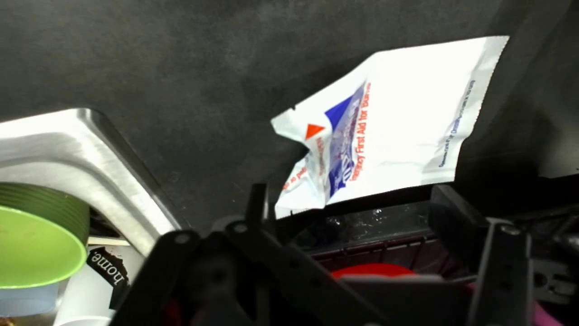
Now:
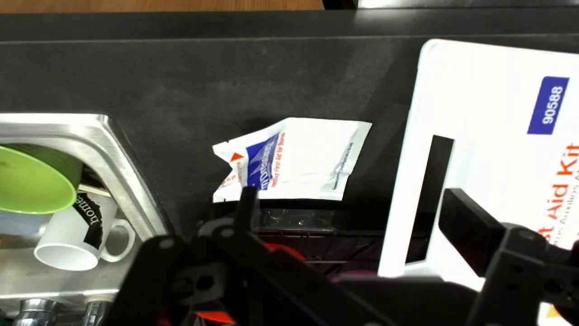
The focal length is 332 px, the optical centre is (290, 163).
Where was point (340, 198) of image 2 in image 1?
[451, 178]
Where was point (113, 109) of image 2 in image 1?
[97, 95]
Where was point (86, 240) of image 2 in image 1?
[111, 305]
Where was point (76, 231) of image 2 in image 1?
[98, 296]
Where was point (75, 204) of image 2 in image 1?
[92, 264]
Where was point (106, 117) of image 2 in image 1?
[87, 111]
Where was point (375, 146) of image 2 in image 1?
[506, 81]
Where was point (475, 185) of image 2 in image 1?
out of view
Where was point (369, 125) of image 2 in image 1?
[503, 41]
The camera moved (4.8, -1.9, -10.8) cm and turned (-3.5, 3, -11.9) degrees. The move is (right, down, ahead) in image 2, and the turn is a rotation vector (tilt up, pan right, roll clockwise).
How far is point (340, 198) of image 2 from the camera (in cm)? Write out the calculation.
Same point in image 1: (451, 178)
Lens distortion: small
With the camera's turn undone = (451, 178) rotated by (3.5, -3, 11.9) degrees = (425, 188)
Shift in x = 425 - 340 = 85 px
Pixels from centre = 425 - 290 = 135 px
Depth = (focal length × move right - pixels from centre × move ahead) / shift = (332 × 4.8 - 135 × (-10.8)) / 85 = (1593.6 - (-1458)) / 85 = 3051.6 / 85 = 35.9 cm
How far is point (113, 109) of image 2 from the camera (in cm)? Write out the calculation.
Same point in image 1: (97, 95)
Lens distortion: small
With the camera's turn undone = (97, 95) rotated by (3.5, -3, 11.9) degrees = (91, 29)
Shift in y = 29 - 109 = -80 px
Pixels from centre = 29 - 163 = -134 px
Depth = (focal length × move down - pixels from centre × move ahead) / shift = (332 × (-1.9) - (-134) × (-10.8)) / (-80) = (-630.8 - 1447.2) / (-80) = -2078 / (-80) = 26.0 cm
